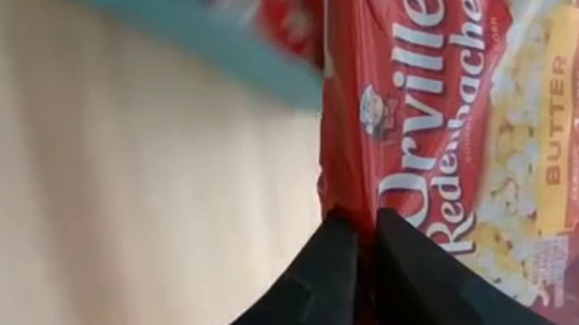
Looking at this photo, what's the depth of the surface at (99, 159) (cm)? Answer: 25.7 cm
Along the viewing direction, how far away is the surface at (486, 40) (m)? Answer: 0.128 m
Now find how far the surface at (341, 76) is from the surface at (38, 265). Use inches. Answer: 7.4 in
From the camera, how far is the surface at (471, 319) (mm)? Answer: 62 mm
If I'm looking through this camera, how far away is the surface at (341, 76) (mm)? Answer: 106 mm
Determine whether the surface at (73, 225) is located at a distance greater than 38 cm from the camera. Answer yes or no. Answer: No
